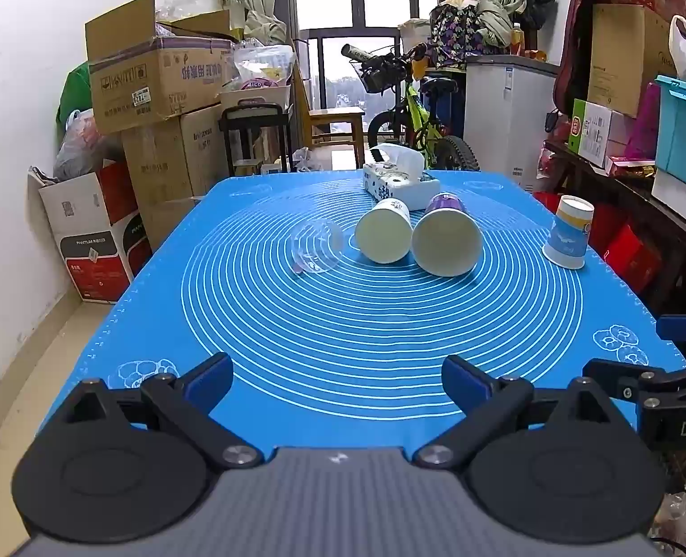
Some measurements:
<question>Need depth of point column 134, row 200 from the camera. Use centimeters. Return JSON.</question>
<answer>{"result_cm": 96.9}</answer>
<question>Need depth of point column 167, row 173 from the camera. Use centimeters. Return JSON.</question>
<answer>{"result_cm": 87.5}</answer>
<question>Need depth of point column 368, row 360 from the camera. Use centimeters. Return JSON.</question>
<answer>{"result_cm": 28.6}</answer>
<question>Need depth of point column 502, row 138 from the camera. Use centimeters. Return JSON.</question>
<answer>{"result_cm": 141.1}</answer>
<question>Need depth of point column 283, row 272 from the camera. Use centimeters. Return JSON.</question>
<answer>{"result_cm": 40.8}</answer>
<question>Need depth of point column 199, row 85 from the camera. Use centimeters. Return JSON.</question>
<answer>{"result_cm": 81.9}</answer>
